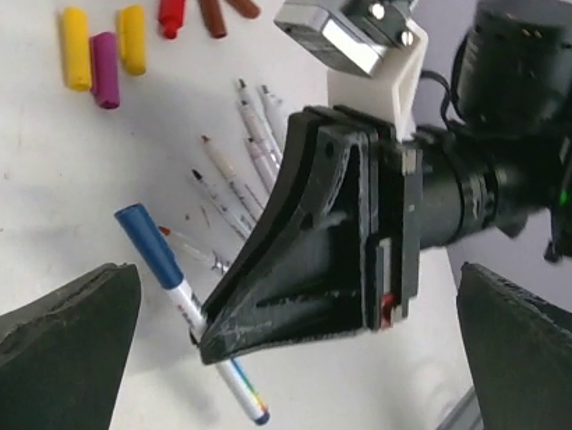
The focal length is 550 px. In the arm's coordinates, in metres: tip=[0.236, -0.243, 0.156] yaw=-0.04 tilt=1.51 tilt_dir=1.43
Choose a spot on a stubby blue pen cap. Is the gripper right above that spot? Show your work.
Stubby blue pen cap: pixel (134, 218)
Where the gripper would land: (1, 358)
Gap right in the picture ≈ 0.007 m
Gap up in the picture ≈ 0.051 m
Picture right, in the arm's axes = (cos(yaw), sin(yaw)) = (cos(-0.04), sin(-0.04)) = (0.999, -0.040)
Picture up, in the arm's axes = (-sin(yaw), cos(yaw)) = (0.040, 0.999)
Move = gap right × picture right + gap up × picture up = 0.007 × (0.999, -0.040) + 0.051 × (0.040, 0.999) = (0.009, 0.051) m
New position = tip + move = (0.236, -0.243) + (0.009, 0.051) = (0.245, -0.192) m
Length of the move = √(0.009² + 0.051²) = 0.052 m
Lined up (within 0.02 m)? 0.052 ≥ 0.02, so no
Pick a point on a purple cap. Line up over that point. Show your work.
Purple cap: pixel (103, 45)
Where the gripper would land: (1, 358)
Gap right in the picture ≈ -0.008 m (measured in the arm's xy plane; from this camera angle, the point appears right of the landing spot)
Gap up in the picture ≈ 0.163 m
Picture right, in the arm's axes = (cos(yaw), sin(yaw)) = (cos(-0.04), sin(-0.04)) = (0.999, -0.040)
Picture up, in the arm's axes = (-sin(yaw), cos(yaw)) = (0.040, 0.999)
Move = gap right × picture right + gap up × picture up = -0.008 × (0.999, -0.040) + 0.163 × (0.040, 0.999) = (-0.001, 0.163) m
New position = tip + move = (0.236, -0.243) + (-0.001, 0.163) = (0.235, -0.080) m
Length of the move = √((-0.001)² + 0.163²) = 0.163 m
Lined up before moving (within 0.02 m)? 0.163 ≥ 0.02, so no
